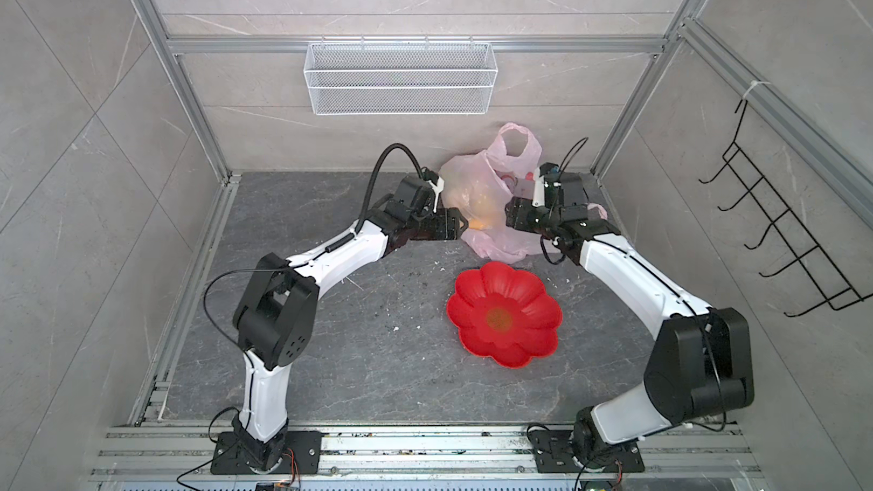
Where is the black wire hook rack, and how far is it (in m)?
(774, 213), 0.709 m
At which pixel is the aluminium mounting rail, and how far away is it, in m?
(670, 453), 0.765 m
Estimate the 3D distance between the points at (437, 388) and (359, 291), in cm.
28.6
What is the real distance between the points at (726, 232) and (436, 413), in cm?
70.2
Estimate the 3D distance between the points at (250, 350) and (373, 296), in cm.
44.1
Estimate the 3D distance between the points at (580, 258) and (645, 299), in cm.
13.1
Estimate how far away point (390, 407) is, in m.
0.81
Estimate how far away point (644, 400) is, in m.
0.53
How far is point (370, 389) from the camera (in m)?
0.83
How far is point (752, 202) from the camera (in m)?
0.74
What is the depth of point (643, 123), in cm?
108.5
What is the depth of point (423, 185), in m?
0.72
